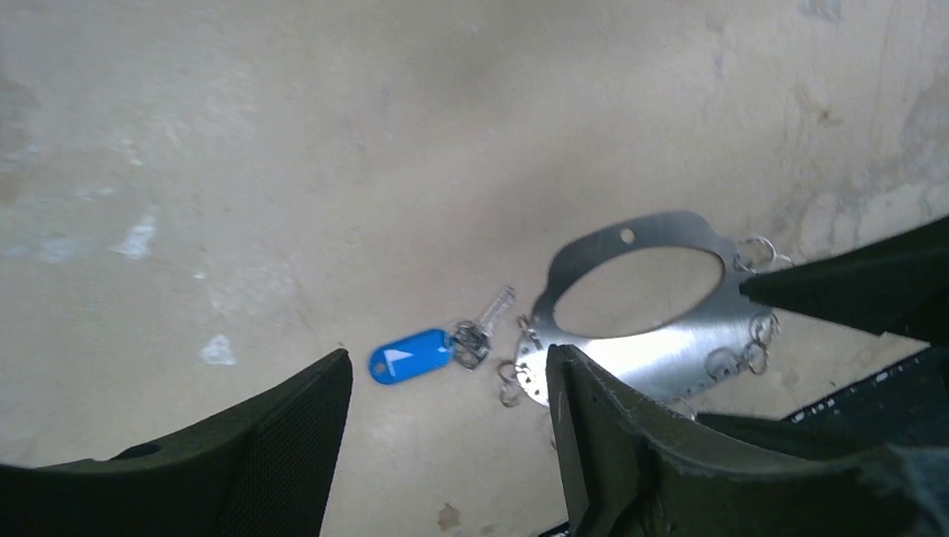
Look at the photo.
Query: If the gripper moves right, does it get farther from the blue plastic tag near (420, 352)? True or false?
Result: True.
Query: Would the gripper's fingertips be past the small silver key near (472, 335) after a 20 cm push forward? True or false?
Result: True.
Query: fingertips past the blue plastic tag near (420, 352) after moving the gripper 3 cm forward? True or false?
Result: False.
